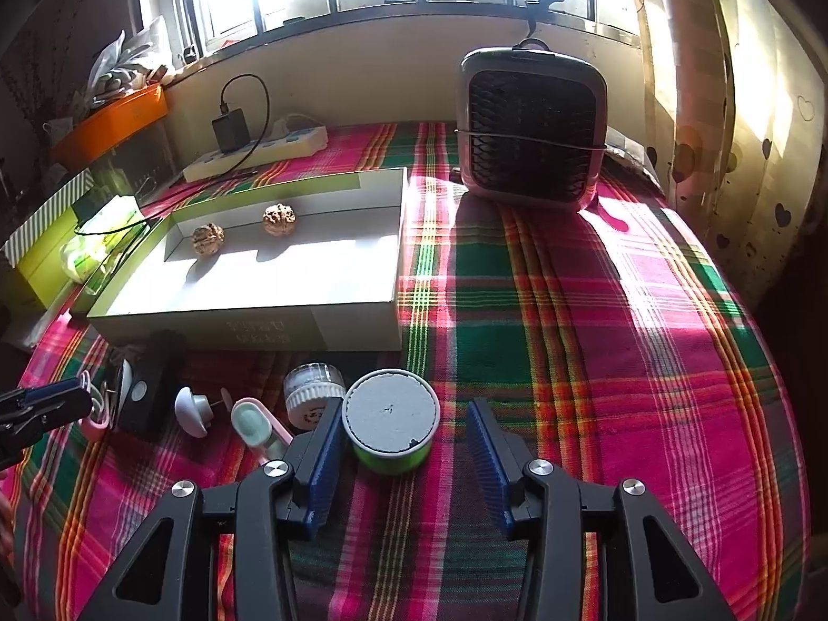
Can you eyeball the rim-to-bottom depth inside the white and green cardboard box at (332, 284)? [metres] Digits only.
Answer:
0.034
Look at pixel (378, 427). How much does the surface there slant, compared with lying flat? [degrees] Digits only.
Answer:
9
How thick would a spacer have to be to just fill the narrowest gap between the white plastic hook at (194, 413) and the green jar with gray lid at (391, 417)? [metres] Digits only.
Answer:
0.074
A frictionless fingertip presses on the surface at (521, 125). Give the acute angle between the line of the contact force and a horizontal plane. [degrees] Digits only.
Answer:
7
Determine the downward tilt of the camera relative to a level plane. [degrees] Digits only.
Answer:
47
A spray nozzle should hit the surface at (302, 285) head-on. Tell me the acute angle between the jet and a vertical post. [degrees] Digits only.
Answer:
2
